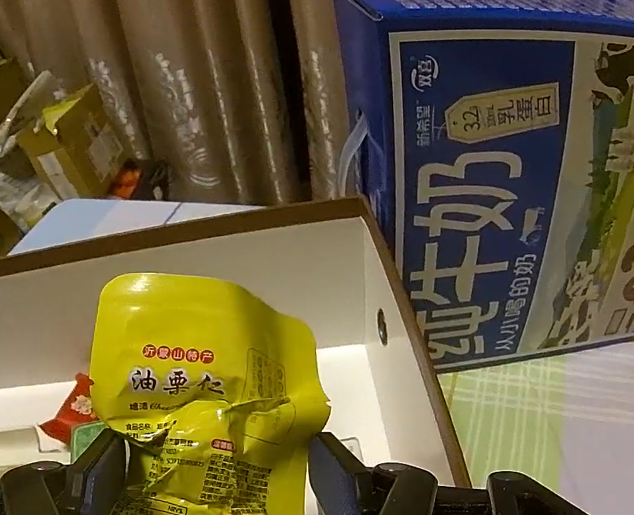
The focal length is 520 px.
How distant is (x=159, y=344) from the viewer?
129 mm

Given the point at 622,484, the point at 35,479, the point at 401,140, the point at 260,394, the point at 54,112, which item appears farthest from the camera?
the point at 54,112

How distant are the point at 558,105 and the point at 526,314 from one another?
0.136 m

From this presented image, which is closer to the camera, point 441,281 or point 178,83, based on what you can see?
point 441,281

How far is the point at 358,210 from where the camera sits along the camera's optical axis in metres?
0.291

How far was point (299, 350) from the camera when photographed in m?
0.153

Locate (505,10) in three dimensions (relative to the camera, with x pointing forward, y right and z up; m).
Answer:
(0.200, 0.084, 0.106)

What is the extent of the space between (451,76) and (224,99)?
49.94 inches

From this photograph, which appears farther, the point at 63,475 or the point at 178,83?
the point at 178,83

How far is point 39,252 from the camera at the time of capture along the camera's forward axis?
0.277 meters

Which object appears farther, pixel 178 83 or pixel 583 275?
pixel 178 83

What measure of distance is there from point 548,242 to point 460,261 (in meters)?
0.054

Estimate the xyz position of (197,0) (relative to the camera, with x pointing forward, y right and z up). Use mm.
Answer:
(1225, -275, 667)

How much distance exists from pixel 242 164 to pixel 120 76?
46.9 centimetres

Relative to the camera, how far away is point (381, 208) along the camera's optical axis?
0.881 ft

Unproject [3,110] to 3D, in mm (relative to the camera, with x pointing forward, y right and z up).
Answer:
(1040, -702, 362)

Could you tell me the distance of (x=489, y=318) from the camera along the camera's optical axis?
30.9 cm

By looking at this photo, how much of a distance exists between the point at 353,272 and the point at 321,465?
204 millimetres

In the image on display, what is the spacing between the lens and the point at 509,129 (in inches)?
9.10

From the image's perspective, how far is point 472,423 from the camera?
30.7 cm

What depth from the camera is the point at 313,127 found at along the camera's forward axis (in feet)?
4.569

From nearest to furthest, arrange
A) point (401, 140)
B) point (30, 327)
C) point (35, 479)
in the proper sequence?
point (35, 479), point (401, 140), point (30, 327)

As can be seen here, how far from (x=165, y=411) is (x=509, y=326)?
248 mm
